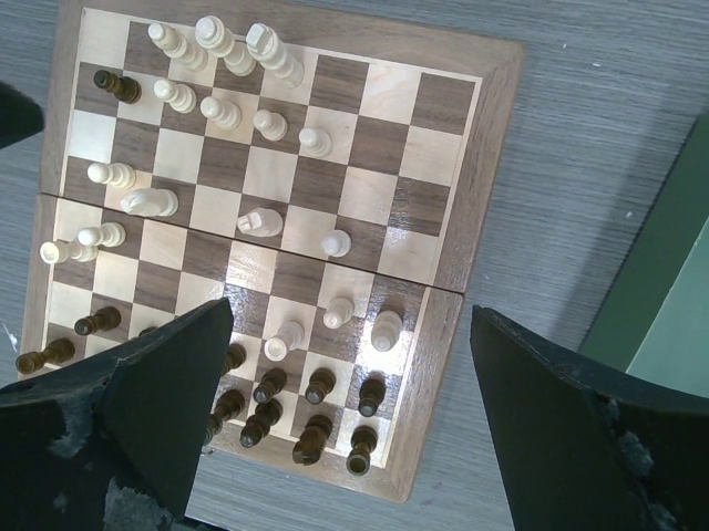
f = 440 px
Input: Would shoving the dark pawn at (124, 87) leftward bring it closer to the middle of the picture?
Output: No
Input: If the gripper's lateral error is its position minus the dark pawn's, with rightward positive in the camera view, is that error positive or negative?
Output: Positive
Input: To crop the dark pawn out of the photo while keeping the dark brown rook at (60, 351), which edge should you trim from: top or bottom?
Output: Top
